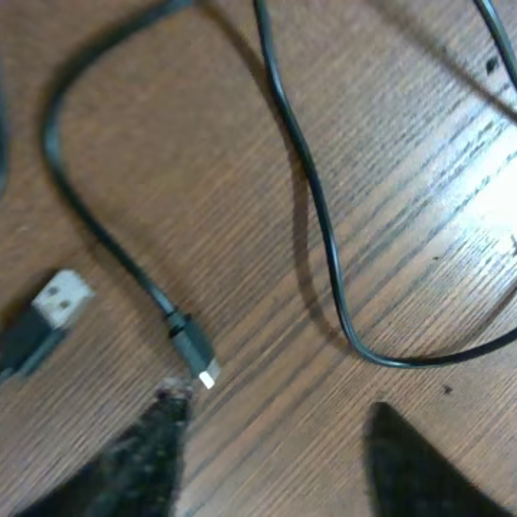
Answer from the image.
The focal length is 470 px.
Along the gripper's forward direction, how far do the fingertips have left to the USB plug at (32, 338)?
39 millimeters.
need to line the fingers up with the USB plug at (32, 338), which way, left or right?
Left.
